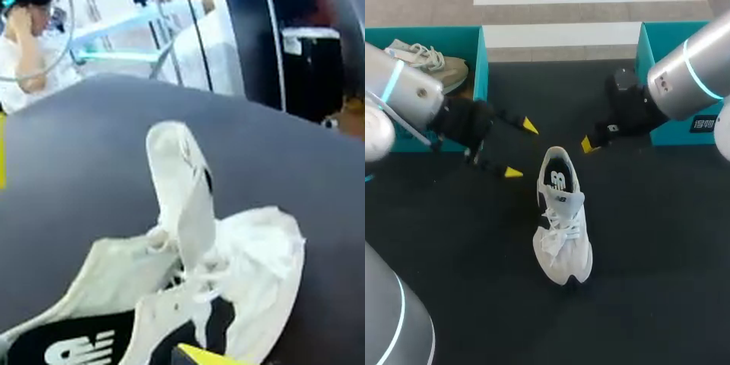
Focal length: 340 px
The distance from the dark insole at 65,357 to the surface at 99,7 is 206.2 inches.
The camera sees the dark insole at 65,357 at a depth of 7.0 inches.
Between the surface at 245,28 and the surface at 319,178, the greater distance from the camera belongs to the surface at 245,28.
